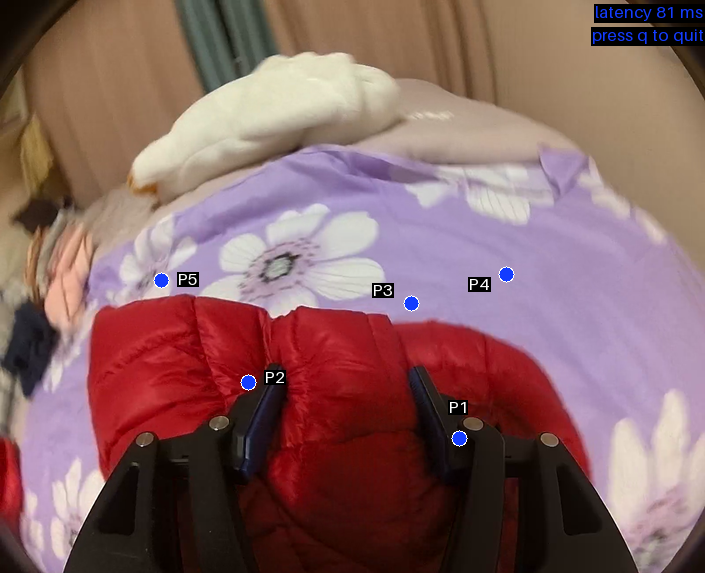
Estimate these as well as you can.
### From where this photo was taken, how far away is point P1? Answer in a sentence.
That's 7.2 centimeters.

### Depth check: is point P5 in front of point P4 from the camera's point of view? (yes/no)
no

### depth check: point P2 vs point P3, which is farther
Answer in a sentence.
I think point P3.

